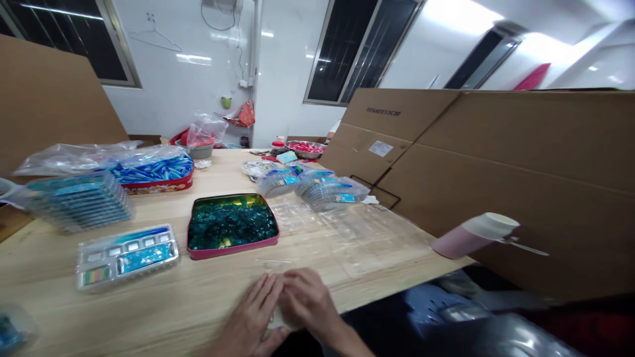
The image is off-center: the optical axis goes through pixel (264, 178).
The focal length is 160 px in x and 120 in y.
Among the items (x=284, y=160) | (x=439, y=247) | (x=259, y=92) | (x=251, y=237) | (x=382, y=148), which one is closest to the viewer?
(x=251, y=237)

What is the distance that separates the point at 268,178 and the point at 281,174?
0.060m

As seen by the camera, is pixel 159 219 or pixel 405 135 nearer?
pixel 159 219

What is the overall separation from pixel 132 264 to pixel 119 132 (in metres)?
1.064

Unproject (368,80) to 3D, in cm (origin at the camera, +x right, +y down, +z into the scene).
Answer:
(151.1, -188.4, 224.5)

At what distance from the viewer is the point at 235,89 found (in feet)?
5.449

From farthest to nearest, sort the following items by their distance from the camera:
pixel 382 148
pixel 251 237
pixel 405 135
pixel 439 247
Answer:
pixel 382 148 → pixel 405 135 → pixel 439 247 → pixel 251 237

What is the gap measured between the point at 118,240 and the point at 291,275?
36.5cm

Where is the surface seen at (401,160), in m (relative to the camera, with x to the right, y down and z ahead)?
(0.530, -0.089, 0.598)

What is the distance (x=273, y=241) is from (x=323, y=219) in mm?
223

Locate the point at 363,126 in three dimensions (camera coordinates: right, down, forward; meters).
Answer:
(0.460, -0.321, 0.721)

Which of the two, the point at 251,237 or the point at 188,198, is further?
the point at 188,198

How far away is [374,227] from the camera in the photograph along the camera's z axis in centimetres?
54.8

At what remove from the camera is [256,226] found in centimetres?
44.9

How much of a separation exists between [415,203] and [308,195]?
388 millimetres

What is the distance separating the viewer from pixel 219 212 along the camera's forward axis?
0.501 m

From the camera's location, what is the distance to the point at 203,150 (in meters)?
0.960

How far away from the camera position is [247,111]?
1674mm

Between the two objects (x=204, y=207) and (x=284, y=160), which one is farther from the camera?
(x=284, y=160)

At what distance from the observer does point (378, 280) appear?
15.12 inches

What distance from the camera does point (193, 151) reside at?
895 millimetres

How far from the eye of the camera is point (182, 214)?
1.762 ft

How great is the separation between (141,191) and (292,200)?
615 mm
